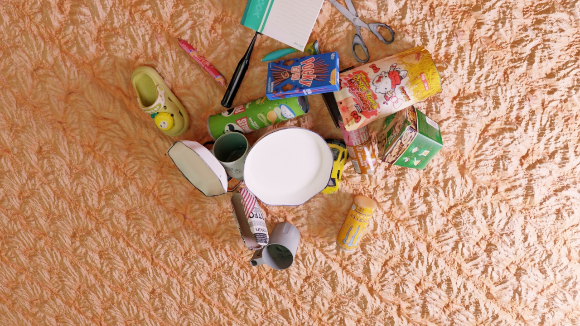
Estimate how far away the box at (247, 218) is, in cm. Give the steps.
Edge pixels: (240, 188), (261, 247)
Actual size ≈ 16.3 cm
Size in pixels = √((261 - 240)² + (247 - 188)²) = 63 px
Focal length ≈ 420 px
Distance from the camera = focal length · actual size / size in pixels = 420 · 16.3 / 63 = 108.7 cm
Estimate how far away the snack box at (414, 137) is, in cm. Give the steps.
Edge pixels: (378, 139), (442, 139)
Actual size ≈ 13.8 cm
Size in pixels = 442 - 378 = 64 px
Distance from the camera = focal length · actual size / size in pixels = 420 · 13.8 / 64 = 90.6 cm
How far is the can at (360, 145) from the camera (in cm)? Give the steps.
Edge pixels: (340, 116), (360, 173)
Actual size ≈ 13.8 cm
Size in pixels = √((360 - 340)² + (173 - 116)²) = 60 px
Distance from the camera = focal length · actual size / size in pixels = 420 · 13.8 / 60 = 96.6 cm
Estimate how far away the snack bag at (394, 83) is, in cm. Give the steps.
Edge pixels: (337, 106), (436, 67)
Actual size ≈ 21.9 cm
Size in pixels = √((436 - 337)² + (106 - 67)²) = 106 px
Distance from the camera = focal length · actual size / size in pixels = 420 · 21.9 / 106 = 86.8 cm
